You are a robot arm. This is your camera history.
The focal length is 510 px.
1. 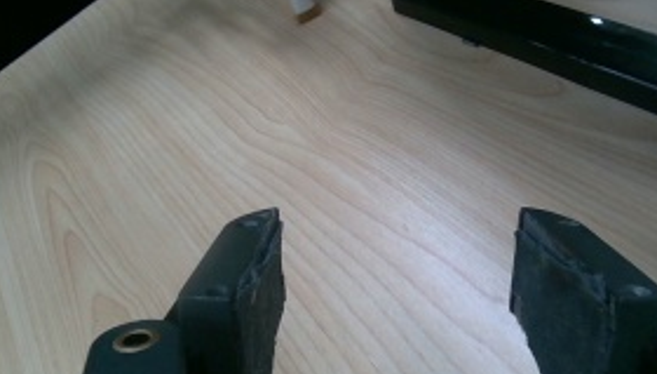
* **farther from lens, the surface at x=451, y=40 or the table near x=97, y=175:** the table near x=97, y=175
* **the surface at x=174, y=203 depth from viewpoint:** 0.278 m
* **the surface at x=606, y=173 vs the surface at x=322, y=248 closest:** the surface at x=606, y=173
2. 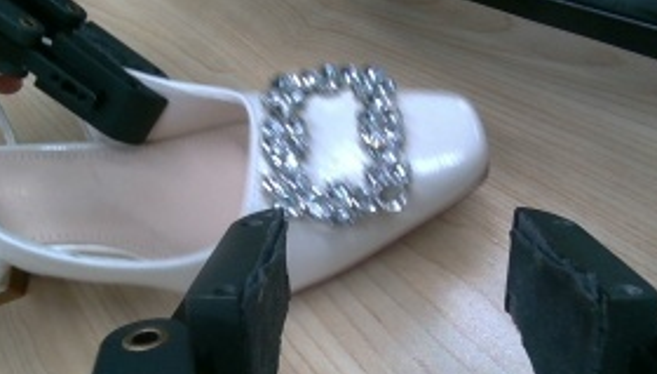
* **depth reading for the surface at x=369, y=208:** 0.148 m
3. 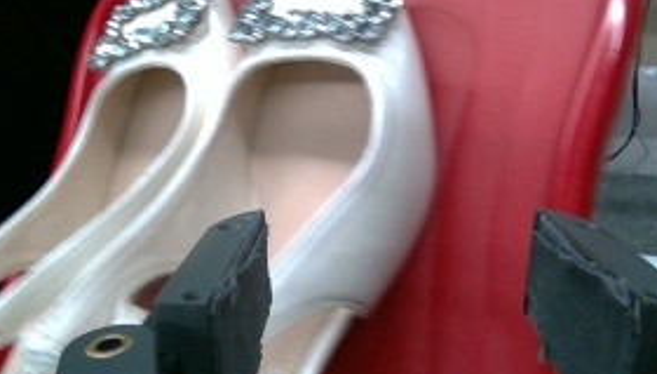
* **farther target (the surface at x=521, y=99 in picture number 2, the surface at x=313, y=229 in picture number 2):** the surface at x=521, y=99 in picture number 2
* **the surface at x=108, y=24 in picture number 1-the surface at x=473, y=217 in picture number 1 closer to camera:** the surface at x=473, y=217 in picture number 1
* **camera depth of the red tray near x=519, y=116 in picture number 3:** 0.179 m
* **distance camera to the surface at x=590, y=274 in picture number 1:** 0.072 m
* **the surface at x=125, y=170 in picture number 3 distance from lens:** 0.220 m
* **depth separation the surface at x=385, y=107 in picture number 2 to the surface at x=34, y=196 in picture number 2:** 0.028 m
